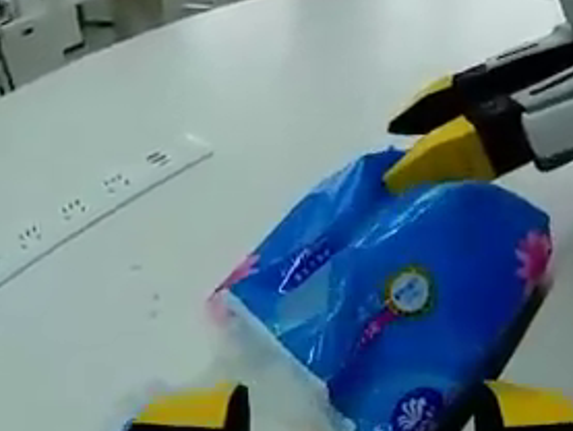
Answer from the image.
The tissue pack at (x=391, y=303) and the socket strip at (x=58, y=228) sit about 11 in from each other.
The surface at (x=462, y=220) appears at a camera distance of 6 in.
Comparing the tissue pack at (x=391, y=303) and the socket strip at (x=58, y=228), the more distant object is the socket strip.
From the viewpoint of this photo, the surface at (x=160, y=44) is 28 in away.
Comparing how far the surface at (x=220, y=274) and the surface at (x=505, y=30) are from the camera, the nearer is the surface at (x=220, y=274).
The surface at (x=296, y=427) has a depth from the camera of 6 in.
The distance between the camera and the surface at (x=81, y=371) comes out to 8 in.
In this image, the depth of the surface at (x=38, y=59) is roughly 107 in.
